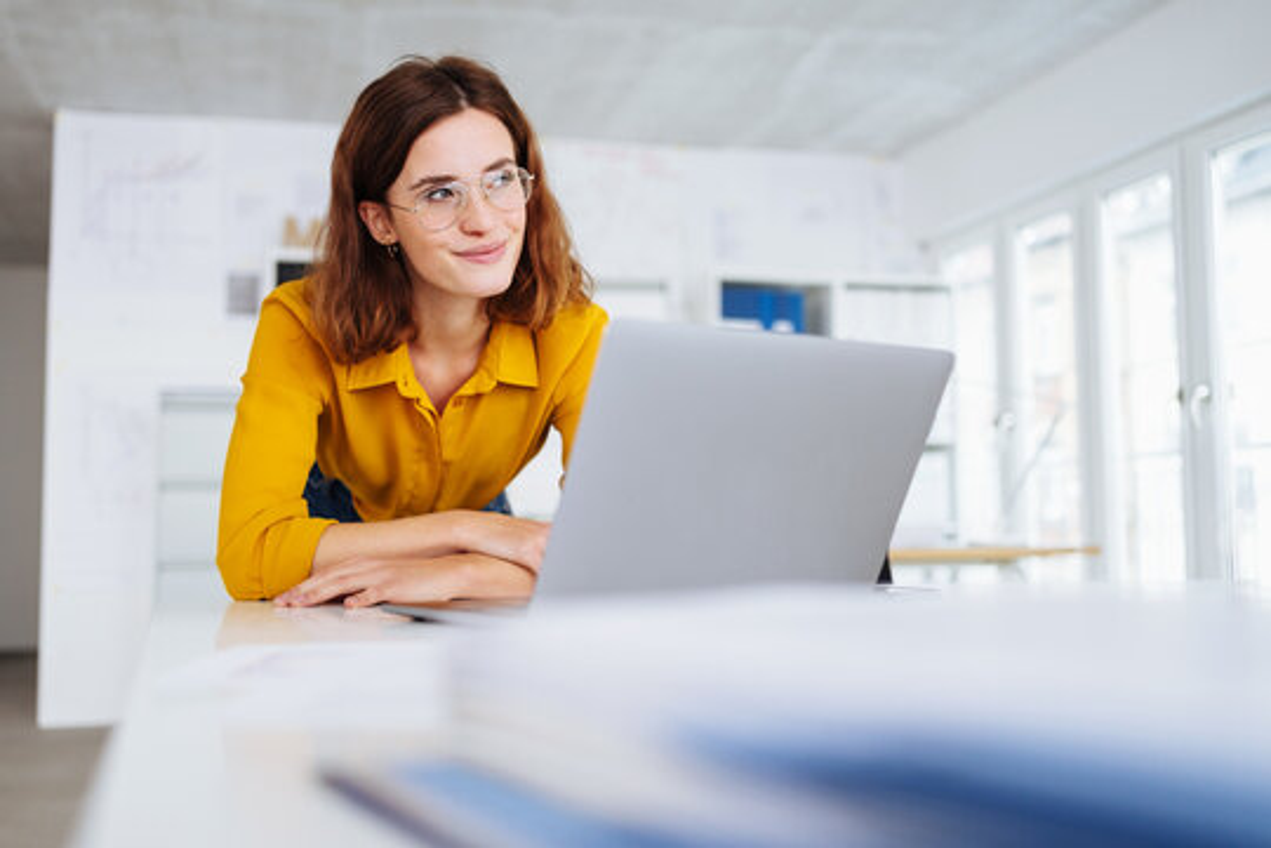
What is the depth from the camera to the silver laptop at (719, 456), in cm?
75.1
